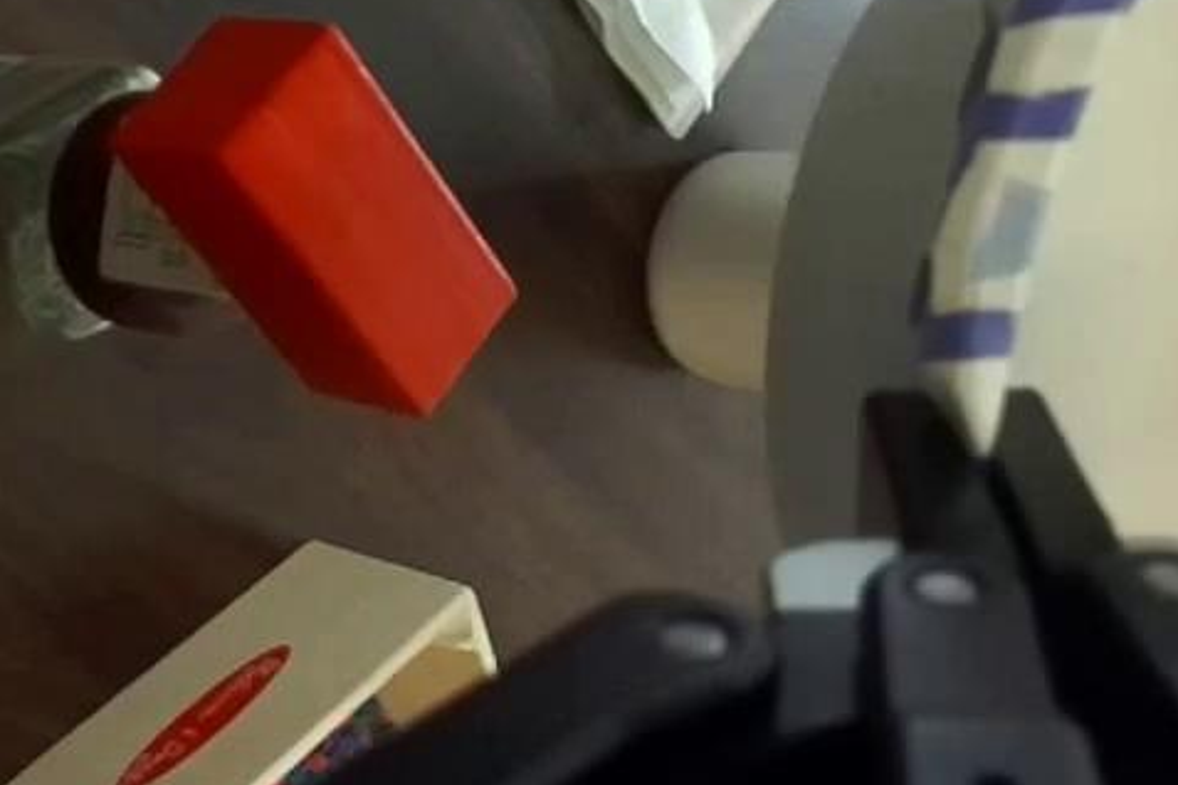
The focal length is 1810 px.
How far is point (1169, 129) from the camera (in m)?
0.223
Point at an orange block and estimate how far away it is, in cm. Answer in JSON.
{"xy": [272, 156], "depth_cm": 26.0}
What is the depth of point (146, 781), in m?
0.418
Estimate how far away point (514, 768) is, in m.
0.104
